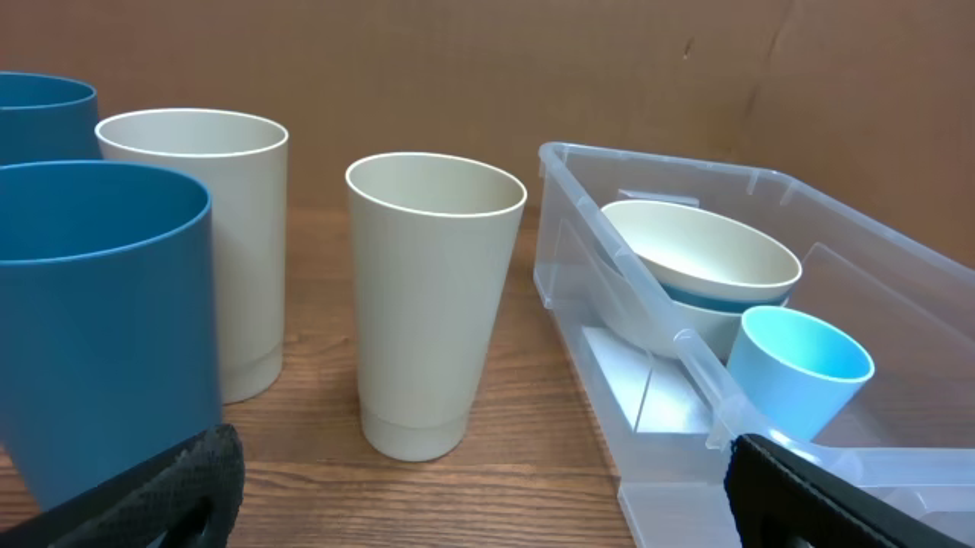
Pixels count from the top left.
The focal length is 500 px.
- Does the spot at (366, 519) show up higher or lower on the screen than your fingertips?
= lower
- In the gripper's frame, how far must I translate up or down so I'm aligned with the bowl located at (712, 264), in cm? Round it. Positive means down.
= 13
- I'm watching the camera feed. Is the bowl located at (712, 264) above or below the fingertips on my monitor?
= above
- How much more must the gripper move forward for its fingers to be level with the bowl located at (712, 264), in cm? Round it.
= 37
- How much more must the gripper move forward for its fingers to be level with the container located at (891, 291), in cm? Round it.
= 27
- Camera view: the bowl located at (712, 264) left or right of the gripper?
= right
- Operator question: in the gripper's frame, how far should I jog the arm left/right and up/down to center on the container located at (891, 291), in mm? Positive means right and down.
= [320, 110]
